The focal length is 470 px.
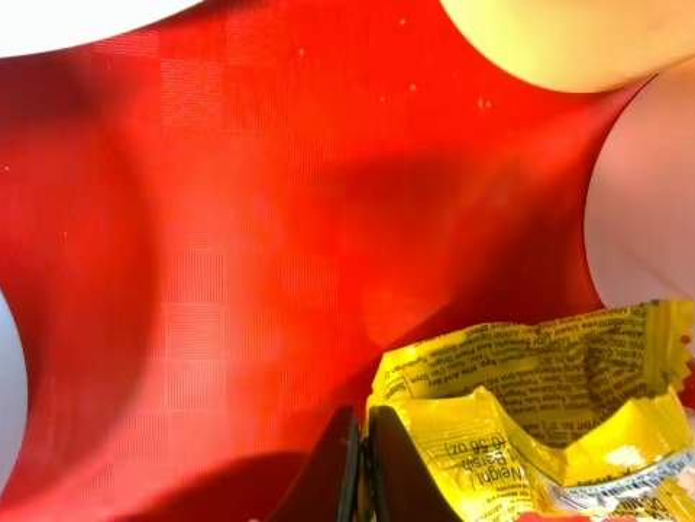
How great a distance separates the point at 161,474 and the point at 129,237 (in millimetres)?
57

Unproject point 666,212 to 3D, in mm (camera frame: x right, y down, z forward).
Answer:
(59, -9, 83)

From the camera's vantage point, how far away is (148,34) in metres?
0.092

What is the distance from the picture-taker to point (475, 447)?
0.286 feet

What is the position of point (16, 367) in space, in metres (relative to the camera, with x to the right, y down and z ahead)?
(-0.069, 0.022, 0.101)

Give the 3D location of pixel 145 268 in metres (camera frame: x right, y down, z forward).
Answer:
(-0.043, 0.002, 0.101)

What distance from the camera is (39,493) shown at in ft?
0.364

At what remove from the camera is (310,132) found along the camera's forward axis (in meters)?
0.098

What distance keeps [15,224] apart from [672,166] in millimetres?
128

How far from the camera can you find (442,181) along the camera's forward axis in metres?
0.102

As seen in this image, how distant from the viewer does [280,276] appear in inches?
4.09

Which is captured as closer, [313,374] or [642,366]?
[642,366]

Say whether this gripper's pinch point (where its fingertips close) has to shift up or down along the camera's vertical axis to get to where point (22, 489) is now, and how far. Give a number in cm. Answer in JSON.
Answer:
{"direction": "down", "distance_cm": 1.8}

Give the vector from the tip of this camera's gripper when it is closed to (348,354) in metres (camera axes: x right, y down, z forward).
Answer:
(-0.003, -0.012, 0.014)

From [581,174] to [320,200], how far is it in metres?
0.059

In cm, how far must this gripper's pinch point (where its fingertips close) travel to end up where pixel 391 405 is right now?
0.8

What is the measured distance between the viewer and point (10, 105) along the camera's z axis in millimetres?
93

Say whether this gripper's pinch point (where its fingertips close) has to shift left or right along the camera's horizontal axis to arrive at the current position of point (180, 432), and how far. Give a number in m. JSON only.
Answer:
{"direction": "left", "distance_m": 0.042}

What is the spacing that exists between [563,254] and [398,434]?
6.0 centimetres

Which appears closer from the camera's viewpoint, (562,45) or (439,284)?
(562,45)

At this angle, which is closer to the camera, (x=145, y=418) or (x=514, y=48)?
(x=514, y=48)

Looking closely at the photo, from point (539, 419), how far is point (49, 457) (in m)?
0.109

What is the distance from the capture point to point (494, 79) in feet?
0.322

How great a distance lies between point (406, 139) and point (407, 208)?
0.014 metres

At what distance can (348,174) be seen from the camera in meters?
0.100
